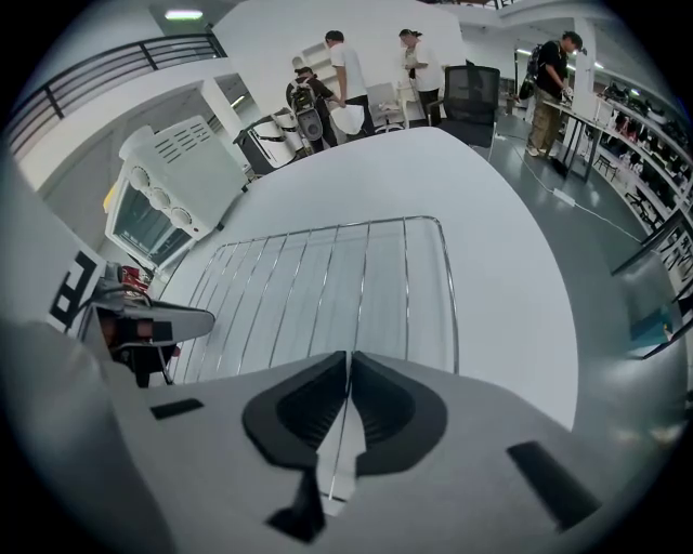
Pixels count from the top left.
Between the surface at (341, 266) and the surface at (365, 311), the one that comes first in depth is the surface at (365, 311).
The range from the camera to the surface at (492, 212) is 13.0cm.
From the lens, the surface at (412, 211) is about 16.5cm away.
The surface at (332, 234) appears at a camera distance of 18.6cm.
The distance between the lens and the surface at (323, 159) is 34.3cm.
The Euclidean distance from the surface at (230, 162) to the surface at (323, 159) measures 28.7cm.
